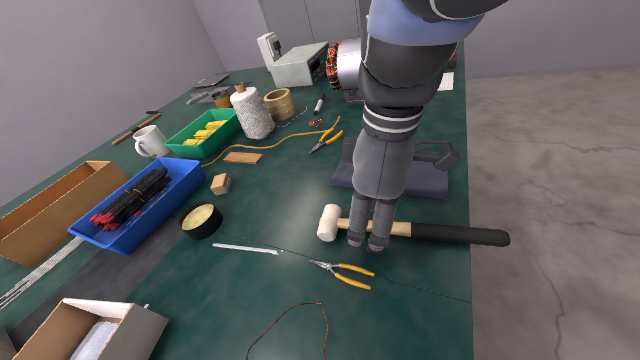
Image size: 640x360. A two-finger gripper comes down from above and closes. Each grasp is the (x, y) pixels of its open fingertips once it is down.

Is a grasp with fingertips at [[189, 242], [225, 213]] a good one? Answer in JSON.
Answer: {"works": true}

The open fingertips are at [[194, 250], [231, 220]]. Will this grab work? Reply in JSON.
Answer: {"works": false, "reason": "slips"}

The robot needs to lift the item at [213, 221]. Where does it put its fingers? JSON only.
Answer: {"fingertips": [[190, 242], [225, 214]]}

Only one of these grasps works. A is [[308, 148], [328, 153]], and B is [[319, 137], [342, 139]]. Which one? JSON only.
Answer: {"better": "B", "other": "slips"}

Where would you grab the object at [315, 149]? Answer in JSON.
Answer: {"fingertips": [[320, 134], [339, 143]]}

